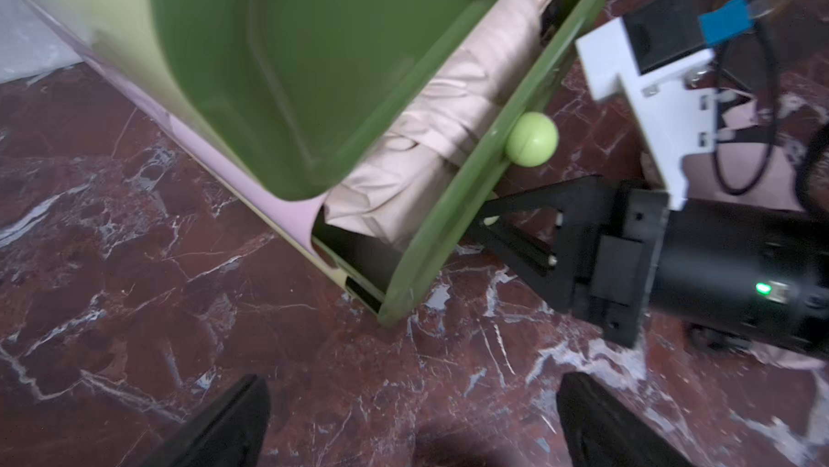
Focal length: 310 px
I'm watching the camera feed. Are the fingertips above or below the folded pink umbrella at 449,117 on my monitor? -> Below
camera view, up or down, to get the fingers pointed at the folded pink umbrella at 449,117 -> Up
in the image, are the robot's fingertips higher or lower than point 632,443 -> Higher
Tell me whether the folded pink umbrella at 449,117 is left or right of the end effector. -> Right
